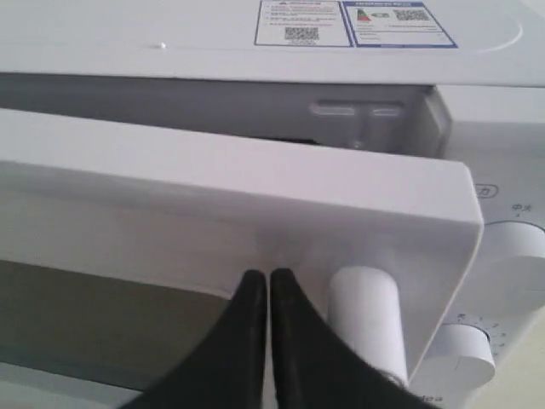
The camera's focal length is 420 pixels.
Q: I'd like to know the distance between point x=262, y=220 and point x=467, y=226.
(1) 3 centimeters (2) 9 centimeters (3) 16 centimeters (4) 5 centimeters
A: 4
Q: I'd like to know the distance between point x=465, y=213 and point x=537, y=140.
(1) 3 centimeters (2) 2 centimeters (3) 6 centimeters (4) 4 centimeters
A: 3
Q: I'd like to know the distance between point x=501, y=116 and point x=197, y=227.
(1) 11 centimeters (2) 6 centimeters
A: 1
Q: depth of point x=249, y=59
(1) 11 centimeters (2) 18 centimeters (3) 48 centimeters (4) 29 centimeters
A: 2
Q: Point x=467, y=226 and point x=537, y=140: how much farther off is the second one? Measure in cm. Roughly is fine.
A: 4 centimeters
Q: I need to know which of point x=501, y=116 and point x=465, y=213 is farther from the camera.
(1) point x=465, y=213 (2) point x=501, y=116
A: 2
